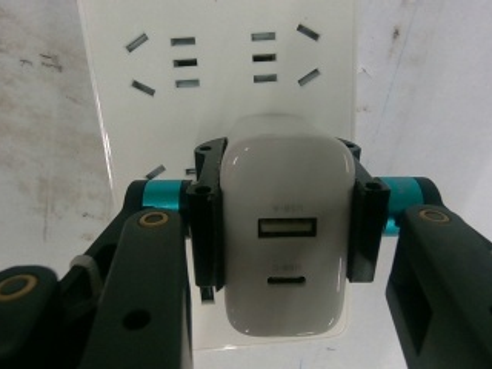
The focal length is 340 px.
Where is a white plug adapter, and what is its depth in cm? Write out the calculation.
Pixel: (286, 165)
Opposite edges: (225, 226), (348, 226)
Size in pixels = 348 − 225 = 123 px
Actual size ≈ 3.2 cm
Distance = focal length × actual size ÷ size in pixels = 340 × 3.2 ÷ 123 = 8.8 cm
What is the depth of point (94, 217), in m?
0.150
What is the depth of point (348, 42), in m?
0.106
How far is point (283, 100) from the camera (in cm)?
11.1
